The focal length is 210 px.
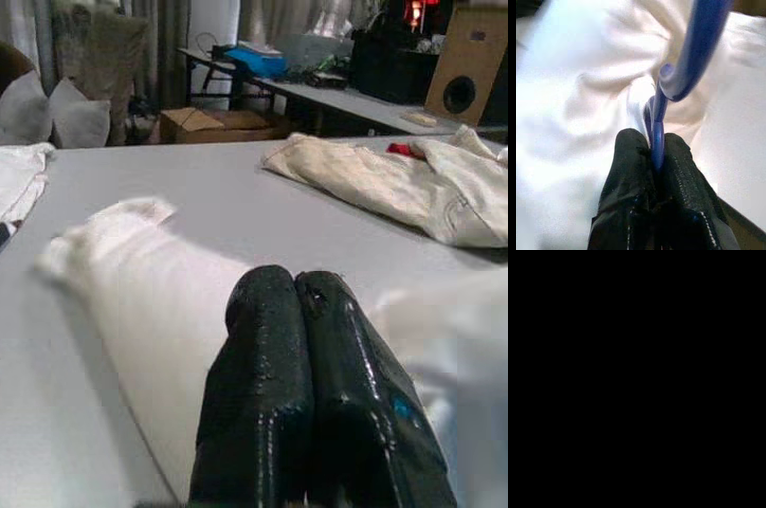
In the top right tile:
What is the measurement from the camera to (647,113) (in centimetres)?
8.3

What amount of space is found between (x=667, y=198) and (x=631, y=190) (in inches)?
0.51

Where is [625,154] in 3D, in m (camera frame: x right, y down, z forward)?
(-0.005, 0.010, 0.070)

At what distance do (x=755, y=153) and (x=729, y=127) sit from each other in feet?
0.16

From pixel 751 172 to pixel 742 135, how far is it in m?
0.06

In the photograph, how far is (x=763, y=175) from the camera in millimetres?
246

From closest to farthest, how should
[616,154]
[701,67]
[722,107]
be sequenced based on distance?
[701,67] → [616,154] → [722,107]

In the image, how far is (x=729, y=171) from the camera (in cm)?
24.8

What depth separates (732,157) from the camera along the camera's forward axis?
0.864 feet

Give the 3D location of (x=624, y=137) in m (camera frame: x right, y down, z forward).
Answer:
(-0.006, 0.005, 0.082)

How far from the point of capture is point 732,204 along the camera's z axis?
218mm

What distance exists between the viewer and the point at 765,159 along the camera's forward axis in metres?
0.26

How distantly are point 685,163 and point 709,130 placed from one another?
23.6cm

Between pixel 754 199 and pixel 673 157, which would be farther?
pixel 754 199

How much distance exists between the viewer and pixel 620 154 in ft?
0.23

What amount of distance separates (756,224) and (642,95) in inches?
7.38

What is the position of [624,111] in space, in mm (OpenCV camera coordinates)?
(-10, -8, 126)

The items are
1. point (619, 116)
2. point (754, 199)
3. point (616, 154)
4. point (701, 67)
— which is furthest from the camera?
point (754, 199)

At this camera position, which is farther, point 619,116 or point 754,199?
point 754,199

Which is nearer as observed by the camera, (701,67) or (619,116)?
(701,67)

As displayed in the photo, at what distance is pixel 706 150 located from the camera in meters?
0.27

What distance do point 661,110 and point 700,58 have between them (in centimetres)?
2.4

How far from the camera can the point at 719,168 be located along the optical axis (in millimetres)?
250
